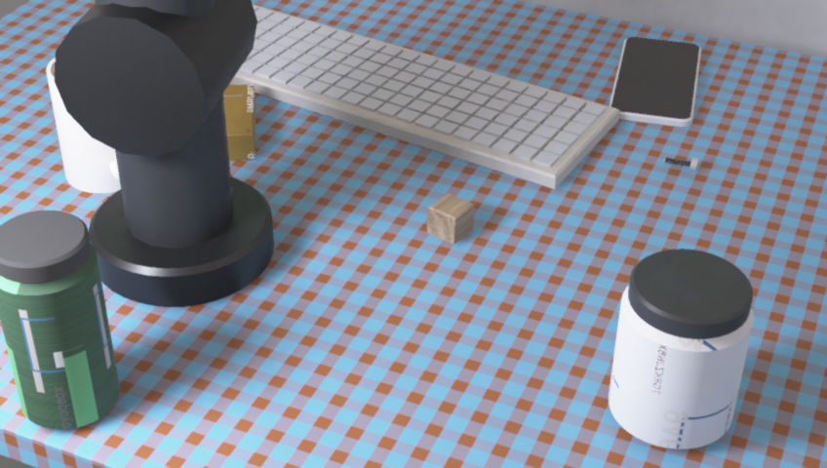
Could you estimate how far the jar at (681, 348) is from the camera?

732 mm from the camera.

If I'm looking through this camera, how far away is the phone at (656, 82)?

Estimated at 1155 mm.

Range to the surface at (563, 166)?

1027 mm, roughly.

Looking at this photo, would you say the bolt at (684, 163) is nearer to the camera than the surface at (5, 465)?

Yep.

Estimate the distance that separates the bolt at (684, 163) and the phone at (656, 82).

Just about 136 mm.

